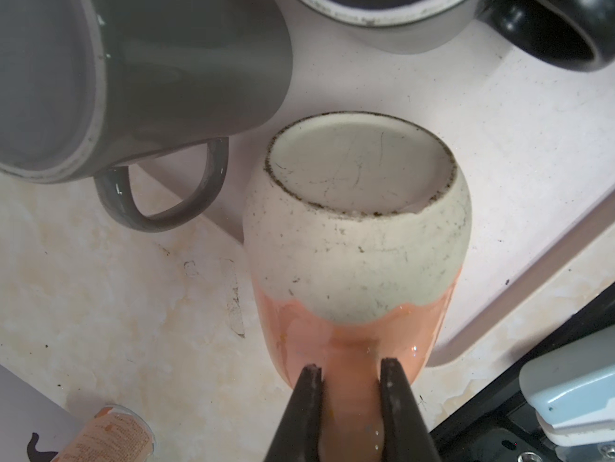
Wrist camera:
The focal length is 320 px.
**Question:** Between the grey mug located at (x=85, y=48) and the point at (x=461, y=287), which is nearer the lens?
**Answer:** grey mug located at (x=85, y=48)

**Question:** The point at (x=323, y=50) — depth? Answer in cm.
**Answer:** 16.5

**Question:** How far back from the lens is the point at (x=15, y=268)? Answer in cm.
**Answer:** 34.4

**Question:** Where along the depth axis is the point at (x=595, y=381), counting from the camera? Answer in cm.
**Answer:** 15.9

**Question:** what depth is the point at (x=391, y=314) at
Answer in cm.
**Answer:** 9.6

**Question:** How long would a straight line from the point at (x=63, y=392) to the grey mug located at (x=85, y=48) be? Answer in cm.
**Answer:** 44.6

